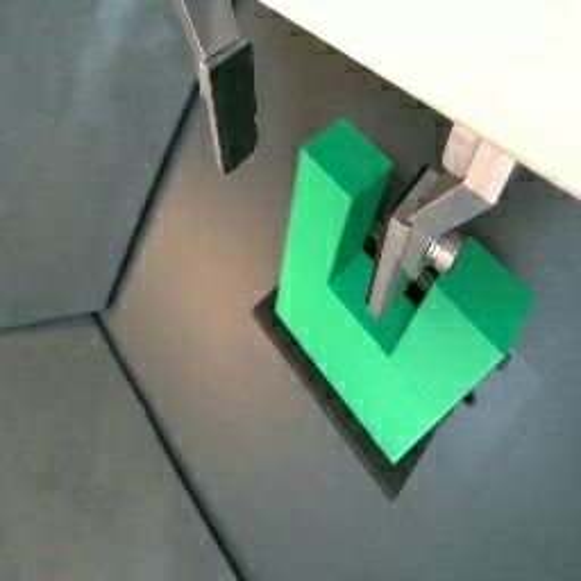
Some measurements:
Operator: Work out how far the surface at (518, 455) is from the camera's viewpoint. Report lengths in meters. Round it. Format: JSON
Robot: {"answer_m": 0.20}
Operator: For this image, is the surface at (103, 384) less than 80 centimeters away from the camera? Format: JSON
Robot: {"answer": true}
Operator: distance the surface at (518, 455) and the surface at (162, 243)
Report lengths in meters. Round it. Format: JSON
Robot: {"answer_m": 0.29}
